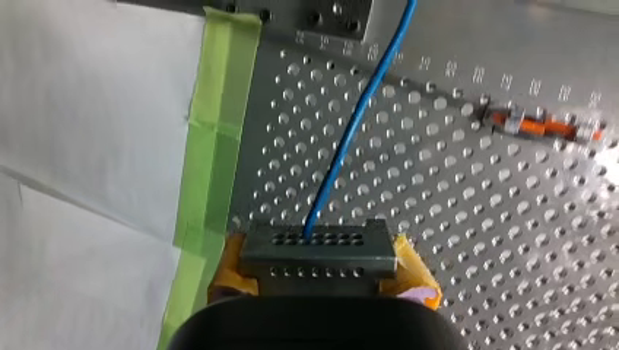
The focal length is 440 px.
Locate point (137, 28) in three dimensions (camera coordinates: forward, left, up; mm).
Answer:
(389, 153, 140)

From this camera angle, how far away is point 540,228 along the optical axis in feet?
1.095

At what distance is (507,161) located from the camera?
0.330 m

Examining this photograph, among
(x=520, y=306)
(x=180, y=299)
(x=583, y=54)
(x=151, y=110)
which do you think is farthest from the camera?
(x=180, y=299)

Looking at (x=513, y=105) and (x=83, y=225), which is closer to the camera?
(x=513, y=105)

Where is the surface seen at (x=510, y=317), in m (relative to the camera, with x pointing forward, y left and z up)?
(0.352, -0.159, -0.104)

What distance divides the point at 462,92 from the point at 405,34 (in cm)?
6.1

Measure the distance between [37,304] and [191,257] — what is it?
8.82 inches

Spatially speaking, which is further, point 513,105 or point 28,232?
point 28,232

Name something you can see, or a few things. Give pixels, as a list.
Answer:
- connector (317, 244)
- blue cable (351, 139)

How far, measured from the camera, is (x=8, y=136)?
46.1 cm

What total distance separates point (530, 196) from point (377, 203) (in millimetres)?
114

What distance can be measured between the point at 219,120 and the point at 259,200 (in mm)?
78

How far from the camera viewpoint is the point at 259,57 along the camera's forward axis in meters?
0.364

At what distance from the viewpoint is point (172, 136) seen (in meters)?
0.399

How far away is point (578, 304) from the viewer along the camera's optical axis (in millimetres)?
339

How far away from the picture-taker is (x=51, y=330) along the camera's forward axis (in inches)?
19.74

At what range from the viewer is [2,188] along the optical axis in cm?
47.0
